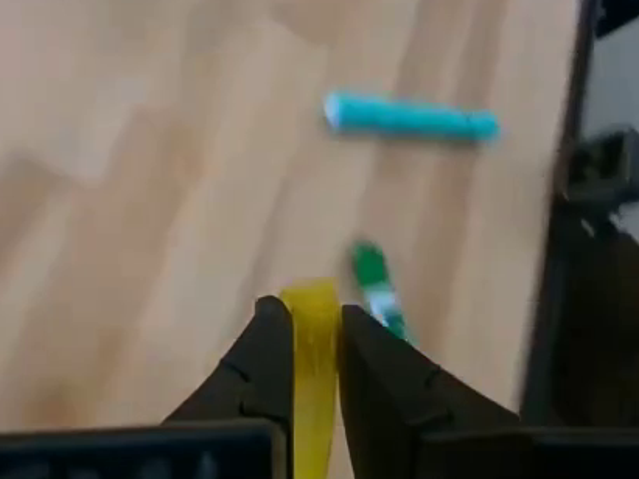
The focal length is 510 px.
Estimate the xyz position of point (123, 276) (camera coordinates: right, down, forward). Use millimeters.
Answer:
(-90, 17, 224)

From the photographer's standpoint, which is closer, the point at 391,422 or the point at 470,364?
the point at 391,422

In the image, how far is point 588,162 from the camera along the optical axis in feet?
1.162

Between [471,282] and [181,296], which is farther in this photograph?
[471,282]

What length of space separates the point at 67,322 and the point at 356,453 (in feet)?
0.546

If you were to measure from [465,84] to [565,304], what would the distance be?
0.523 feet

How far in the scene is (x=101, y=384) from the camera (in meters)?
0.211

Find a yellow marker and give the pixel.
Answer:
(311, 361)

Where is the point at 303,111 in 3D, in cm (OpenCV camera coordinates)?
(-0.9, -7.3, 28.5)

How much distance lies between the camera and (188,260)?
0.239 meters

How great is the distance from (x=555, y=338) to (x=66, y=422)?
0.290m

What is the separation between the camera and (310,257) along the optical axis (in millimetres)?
269

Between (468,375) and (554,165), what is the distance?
0.166m

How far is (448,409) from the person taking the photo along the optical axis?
6.5 centimetres

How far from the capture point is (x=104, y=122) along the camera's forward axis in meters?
0.233

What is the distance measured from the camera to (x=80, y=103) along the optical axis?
22.9 cm

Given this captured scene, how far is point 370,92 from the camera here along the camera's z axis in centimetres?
31.0

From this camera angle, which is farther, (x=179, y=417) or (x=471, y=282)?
(x=471, y=282)
